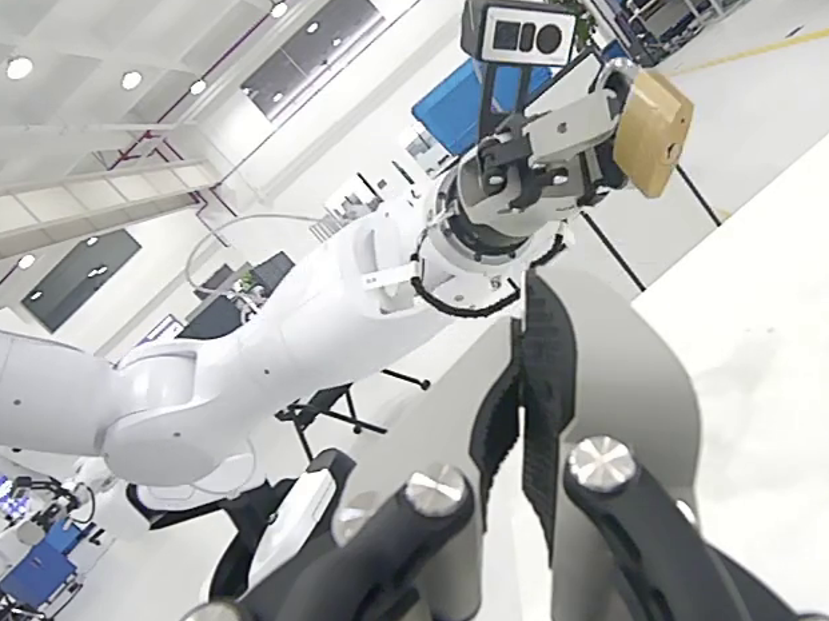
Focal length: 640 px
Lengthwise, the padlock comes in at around 4.6 centimeters.
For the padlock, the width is 3.1 centimeters.
